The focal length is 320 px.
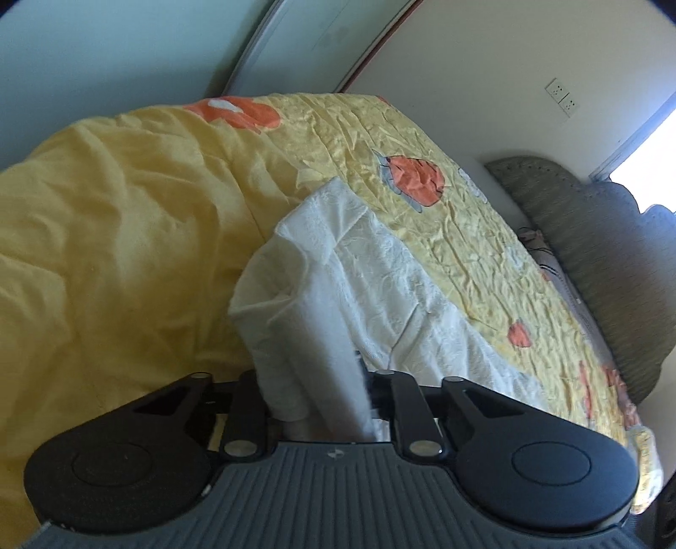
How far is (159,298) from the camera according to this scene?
120 mm

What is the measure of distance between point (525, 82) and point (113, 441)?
1.536m

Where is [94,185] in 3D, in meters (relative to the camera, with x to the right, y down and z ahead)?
(-0.121, -0.050, 0.120)

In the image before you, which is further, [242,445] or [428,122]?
[428,122]

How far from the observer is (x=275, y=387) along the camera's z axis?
7.7 centimetres

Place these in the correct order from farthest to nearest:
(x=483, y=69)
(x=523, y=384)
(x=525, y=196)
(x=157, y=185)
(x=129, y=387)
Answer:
1. (x=525, y=196)
2. (x=483, y=69)
3. (x=523, y=384)
4. (x=157, y=185)
5. (x=129, y=387)

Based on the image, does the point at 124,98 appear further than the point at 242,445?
Yes

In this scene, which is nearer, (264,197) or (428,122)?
(264,197)

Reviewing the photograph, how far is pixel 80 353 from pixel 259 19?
81.9 centimetres

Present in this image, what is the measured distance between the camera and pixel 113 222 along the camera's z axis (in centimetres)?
11.6

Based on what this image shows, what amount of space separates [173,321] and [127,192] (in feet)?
0.240

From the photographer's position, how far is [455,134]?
122.0 centimetres

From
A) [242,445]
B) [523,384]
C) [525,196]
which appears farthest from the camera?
[525,196]

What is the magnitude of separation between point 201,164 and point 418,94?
1352mm

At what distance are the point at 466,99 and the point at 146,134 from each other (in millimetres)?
1372

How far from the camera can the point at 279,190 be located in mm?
208

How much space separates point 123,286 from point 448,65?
146.0cm

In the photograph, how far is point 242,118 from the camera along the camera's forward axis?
227 mm

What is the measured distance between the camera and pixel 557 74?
0.859 metres

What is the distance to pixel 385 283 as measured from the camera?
19.6 cm

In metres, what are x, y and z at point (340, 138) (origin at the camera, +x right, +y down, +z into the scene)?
(0.007, -0.158, 0.317)

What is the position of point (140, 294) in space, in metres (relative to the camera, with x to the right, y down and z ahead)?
(-0.081, 0.005, 0.114)

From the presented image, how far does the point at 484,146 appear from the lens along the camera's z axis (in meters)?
1.189
